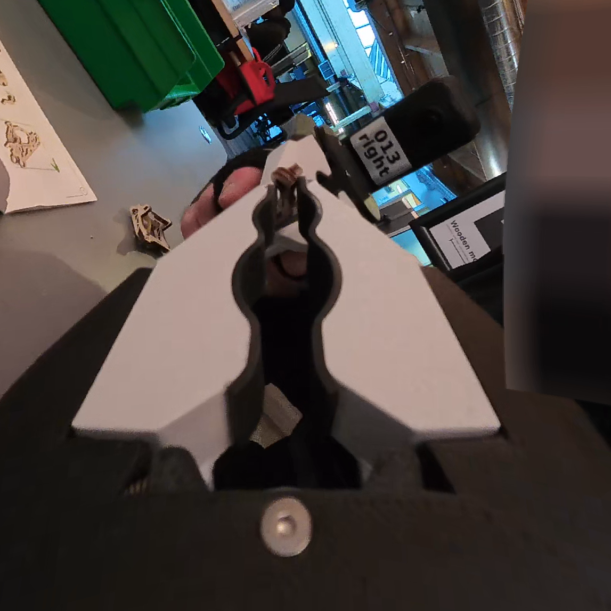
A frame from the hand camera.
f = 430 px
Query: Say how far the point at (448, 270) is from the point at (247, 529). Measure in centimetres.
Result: 71.5 cm
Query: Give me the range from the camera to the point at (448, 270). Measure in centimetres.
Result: 72.0 cm or so.
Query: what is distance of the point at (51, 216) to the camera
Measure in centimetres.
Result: 25.5 cm, roughly.
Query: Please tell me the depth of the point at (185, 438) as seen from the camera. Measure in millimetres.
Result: The depth is 69 mm.
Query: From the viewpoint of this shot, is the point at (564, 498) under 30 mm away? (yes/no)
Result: no
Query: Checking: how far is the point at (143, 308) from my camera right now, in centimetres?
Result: Close to 8.4 cm.
